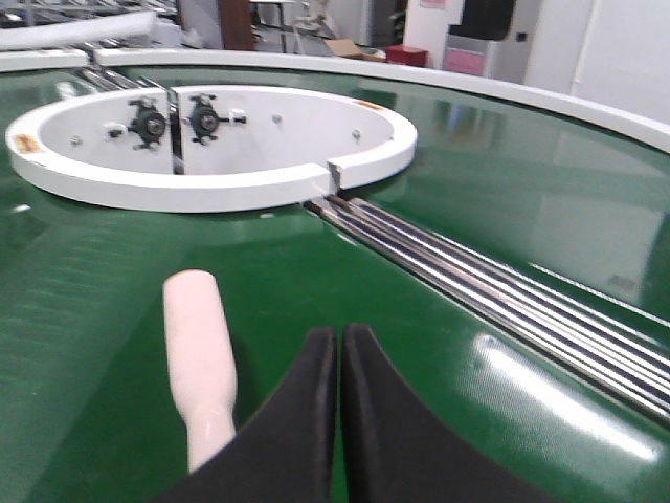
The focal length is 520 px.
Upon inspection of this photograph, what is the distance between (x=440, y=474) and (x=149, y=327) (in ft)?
1.326

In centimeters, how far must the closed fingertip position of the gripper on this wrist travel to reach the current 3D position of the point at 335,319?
33.6

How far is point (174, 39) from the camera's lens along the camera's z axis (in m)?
2.008

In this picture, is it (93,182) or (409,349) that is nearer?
(409,349)

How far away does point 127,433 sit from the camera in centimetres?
33.2

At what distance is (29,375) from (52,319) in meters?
0.069

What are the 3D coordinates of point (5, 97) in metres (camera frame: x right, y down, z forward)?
(-0.685, -0.284, 1.080)

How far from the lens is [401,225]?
2.109ft

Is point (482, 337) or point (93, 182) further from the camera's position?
point (93, 182)

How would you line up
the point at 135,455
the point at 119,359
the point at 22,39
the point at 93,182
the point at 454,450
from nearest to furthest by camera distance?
1. the point at 454,450
2. the point at 135,455
3. the point at 119,359
4. the point at 93,182
5. the point at 22,39

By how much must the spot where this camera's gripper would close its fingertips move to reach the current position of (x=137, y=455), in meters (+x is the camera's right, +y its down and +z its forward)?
(-0.121, 0.104, 0.197)

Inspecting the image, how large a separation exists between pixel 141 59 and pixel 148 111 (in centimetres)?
60.1

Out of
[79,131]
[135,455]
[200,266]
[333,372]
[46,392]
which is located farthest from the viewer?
[79,131]

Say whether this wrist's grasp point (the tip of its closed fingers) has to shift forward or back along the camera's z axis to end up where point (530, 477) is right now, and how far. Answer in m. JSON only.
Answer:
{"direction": "forward", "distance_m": 0.197}

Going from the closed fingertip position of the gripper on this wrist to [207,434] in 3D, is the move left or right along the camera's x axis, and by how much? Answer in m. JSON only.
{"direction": "left", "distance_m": 0.063}

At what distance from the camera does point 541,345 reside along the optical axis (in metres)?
0.437

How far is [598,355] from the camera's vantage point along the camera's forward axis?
1.404 feet

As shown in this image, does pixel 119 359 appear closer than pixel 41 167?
Yes

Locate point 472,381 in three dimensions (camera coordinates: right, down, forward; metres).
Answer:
(0.103, 0.111, 0.390)

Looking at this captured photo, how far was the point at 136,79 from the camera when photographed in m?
1.366

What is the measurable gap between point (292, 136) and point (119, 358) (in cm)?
82.6

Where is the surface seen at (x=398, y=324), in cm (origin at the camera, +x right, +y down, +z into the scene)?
(5.5, 7.9, 45.2)

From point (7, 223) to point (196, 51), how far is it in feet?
3.877

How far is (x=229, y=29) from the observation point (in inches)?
79.53

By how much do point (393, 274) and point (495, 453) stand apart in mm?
224

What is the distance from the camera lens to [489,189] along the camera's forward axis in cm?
78.2

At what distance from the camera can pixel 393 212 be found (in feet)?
2.252
